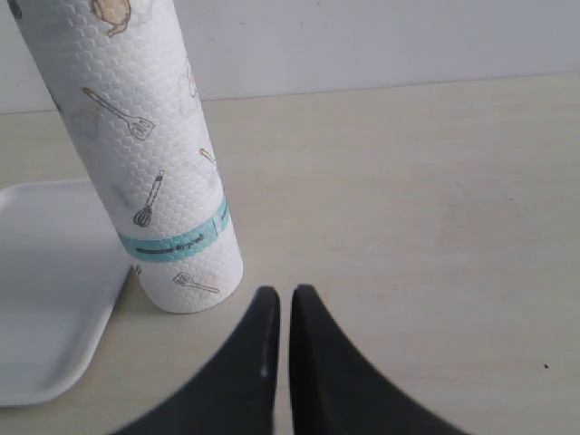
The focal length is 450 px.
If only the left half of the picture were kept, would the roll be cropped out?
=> No
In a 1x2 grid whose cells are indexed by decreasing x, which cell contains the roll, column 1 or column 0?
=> Column 1
